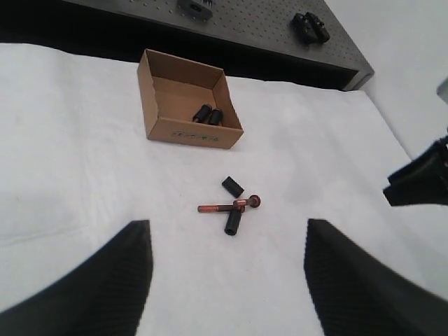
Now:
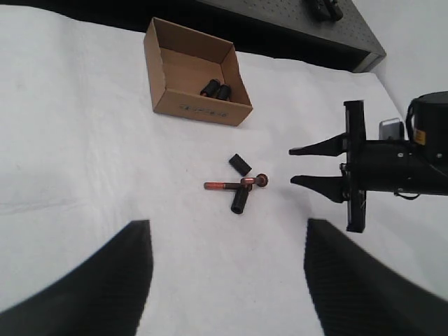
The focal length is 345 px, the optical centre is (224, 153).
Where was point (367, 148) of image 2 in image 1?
moved
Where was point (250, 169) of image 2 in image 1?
[242, 190]
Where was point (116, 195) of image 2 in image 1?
[112, 222]
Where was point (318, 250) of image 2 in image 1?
on the gripper
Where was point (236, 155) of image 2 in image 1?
[229, 177]
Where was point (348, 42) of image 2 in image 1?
[336, 62]
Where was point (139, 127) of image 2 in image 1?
[134, 154]
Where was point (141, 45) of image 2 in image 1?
[135, 75]
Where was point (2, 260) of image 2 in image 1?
[2, 290]
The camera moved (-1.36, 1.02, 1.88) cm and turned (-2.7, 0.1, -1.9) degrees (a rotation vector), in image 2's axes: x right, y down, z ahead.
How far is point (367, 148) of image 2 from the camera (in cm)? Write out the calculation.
In image 1: it moved, so can't triangulate
Depth ≈ 40.5 cm
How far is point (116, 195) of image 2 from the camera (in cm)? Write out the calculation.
In image 1: (112, 222)
Lens distortion: small
With the camera's turn undone = (112, 222) rotated by (2.7, -0.1, 1.9) degrees = (110, 202)
Parallax in y = 202 - 195 = 7 px, too small to triangulate
Depth ≈ 42.9 cm
